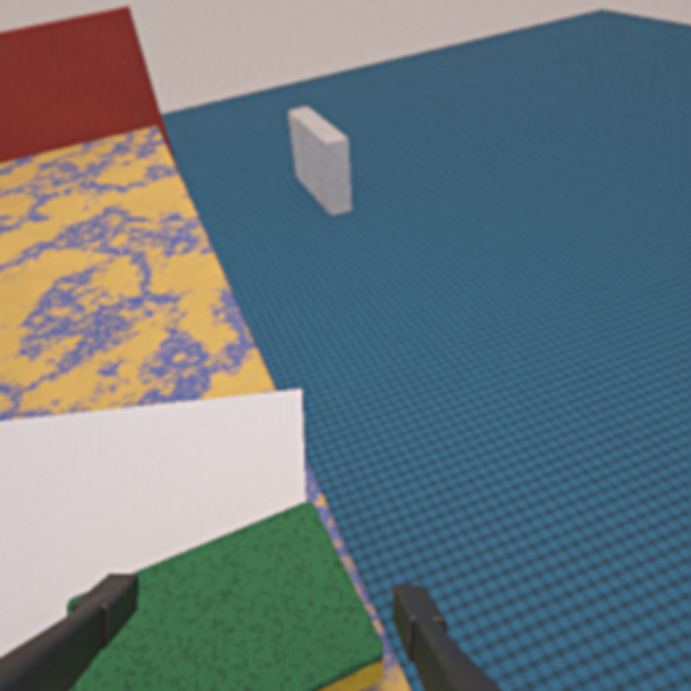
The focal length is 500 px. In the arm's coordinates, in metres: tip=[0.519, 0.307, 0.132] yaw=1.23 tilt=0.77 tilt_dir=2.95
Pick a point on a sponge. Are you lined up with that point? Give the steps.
Sponge: pixel (238, 632)
Going straight down, the gripper lands at: (284, 641)
Gap right in the image ≈ -0.017 m
Gap up in the image ≈ 0.003 m
Image right, in the arm's axes = (cos(yaw), sin(yaw)) = (cos(1.23), sin(1.23)) = (0.334, 0.942)
Image up, in the arm's axes = (-sin(yaw), cos(yaw)) = (-0.942, 0.334)
Move = gap right × image right + gap up × image up = -0.017 × (0.334, 0.942) + 0.003 × (-0.942, 0.334) = (-0.009, -0.015) m
Target = tip + move = (0.519, 0.307) + (-0.009, -0.015) = (0.510, 0.292) m
Distance to move = √((-0.009)² + (-0.015)²) = 0.017 m
Lined up (within 0.02 m)? 0.017 < 0.02, so yes
